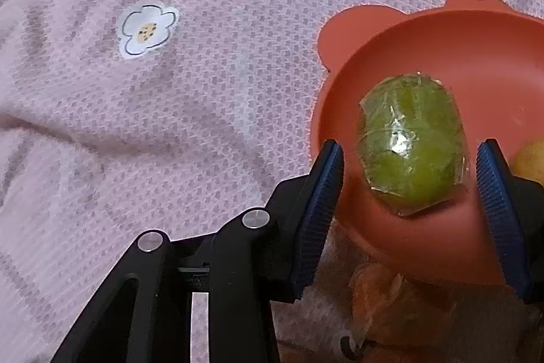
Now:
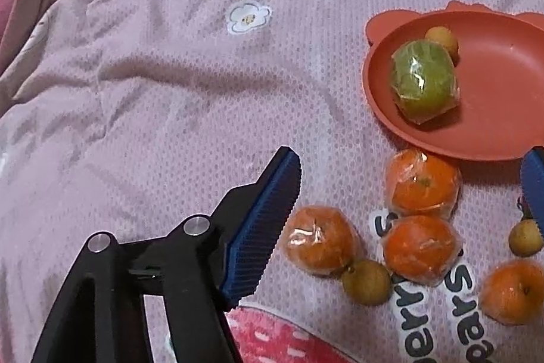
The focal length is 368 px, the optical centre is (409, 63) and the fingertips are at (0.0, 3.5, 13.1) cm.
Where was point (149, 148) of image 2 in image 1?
[43, 235]
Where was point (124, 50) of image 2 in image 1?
out of view
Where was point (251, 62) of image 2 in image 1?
[140, 118]
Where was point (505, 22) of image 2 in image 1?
[531, 29]
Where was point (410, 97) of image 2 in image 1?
[388, 190]
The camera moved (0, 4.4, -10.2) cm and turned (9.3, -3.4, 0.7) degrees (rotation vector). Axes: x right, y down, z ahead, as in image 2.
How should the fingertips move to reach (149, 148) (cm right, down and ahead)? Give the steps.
Match in image 1: (43, 235)
Lens distortion: too large to triangulate
Estimated depth ~ 19.2 cm
Right of the camera ~ -17.0 cm
Down from the camera ~ 5.6 cm
Offset = (right, down, depth) - fingertips = (-17.0, 5.6, 19.2) - (0.0, 3.5, 13.1) = (-17.0, 2.1, 6.1) cm
Between the fingers? no
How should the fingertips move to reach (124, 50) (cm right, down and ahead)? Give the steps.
Match in image 1: out of view, so can't triangulate
Estimated depth ~ 20.4 cm
Right of the camera ~ -20.3 cm
Down from the camera ~ -0.9 cm
Offset = (right, down, depth) - fingertips = (-20.3, -0.9, 20.4) - (0.0, 3.5, 13.1) = (-20.3, -4.4, 7.3) cm
Between the fingers? no
